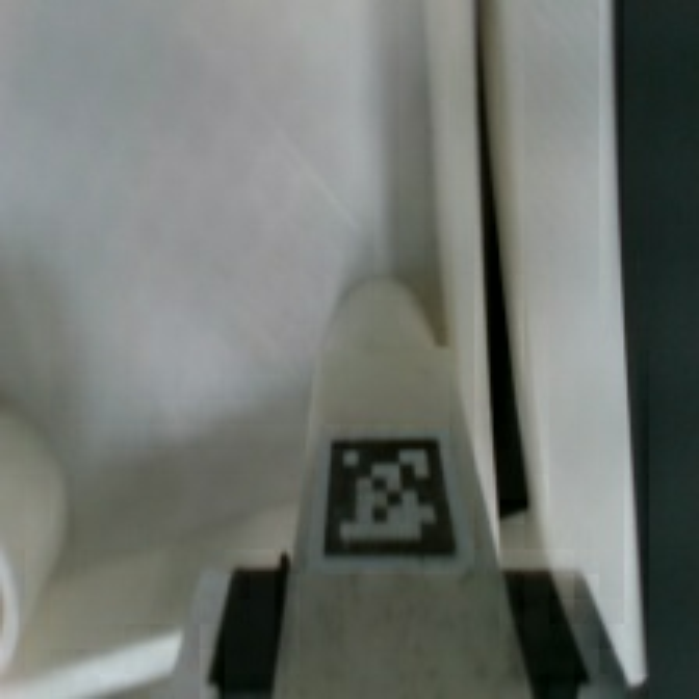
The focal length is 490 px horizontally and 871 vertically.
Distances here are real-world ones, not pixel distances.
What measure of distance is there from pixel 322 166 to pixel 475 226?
1.69 inches

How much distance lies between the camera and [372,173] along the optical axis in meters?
0.131

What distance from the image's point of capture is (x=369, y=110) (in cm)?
12.7

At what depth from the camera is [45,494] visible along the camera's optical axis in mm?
129

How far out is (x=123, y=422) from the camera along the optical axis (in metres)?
0.134

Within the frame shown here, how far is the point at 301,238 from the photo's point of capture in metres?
0.136

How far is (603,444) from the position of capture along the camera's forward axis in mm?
118

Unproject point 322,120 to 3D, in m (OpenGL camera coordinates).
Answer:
(-0.008, 0.033, -0.129)

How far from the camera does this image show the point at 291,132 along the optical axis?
0.426 feet

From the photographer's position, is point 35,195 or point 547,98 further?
point 35,195

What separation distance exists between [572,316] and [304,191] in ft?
0.227

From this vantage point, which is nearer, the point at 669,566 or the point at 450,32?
the point at 450,32

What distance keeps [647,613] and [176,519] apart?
147 millimetres

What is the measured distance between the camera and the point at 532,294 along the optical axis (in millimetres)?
111

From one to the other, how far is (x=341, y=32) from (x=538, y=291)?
0.195ft

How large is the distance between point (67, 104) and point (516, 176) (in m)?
0.115

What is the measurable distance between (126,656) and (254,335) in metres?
0.056

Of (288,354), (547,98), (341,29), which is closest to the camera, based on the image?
(547,98)

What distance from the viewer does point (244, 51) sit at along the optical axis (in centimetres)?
12.6

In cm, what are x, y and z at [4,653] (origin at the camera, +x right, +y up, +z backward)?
(-8.9, -4.5, -12.5)

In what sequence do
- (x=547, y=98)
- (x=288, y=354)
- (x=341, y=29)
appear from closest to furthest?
(x=547, y=98) → (x=341, y=29) → (x=288, y=354)

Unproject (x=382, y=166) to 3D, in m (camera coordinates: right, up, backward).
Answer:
(0.007, 0.026, -0.130)
